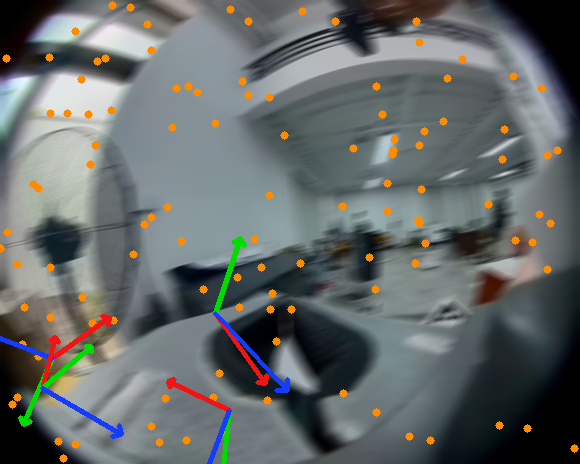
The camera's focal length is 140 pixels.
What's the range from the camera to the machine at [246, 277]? 47.0cm
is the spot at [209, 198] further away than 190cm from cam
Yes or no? no
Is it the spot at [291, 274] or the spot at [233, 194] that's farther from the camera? the spot at [233, 194]
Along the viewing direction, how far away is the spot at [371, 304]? 181.3cm
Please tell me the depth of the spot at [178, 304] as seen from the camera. 49.0cm
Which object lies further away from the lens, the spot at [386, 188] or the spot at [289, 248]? the spot at [386, 188]
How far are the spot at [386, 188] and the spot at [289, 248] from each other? 493.1cm
